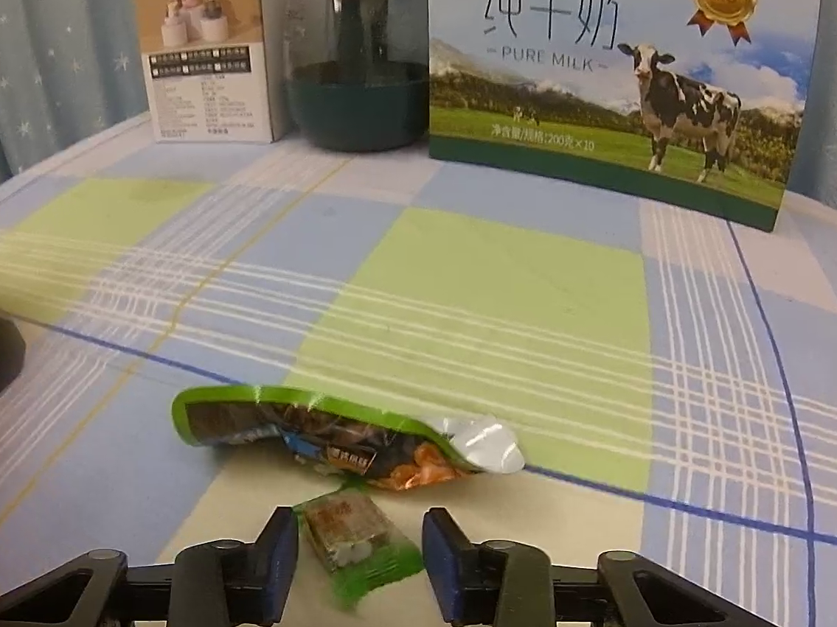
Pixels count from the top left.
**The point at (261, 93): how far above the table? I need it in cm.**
Its height is 4.5 cm.

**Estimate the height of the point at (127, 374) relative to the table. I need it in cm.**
It's 0.0 cm up.

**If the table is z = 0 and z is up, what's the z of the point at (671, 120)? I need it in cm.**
Its height is 6.1 cm.

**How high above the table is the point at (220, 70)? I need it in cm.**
It's 6.9 cm up.

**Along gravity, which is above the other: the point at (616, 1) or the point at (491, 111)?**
The point at (616, 1) is higher.

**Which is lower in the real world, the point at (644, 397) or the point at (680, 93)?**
The point at (644, 397) is lower.

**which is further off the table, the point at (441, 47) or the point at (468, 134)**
The point at (441, 47) is higher.

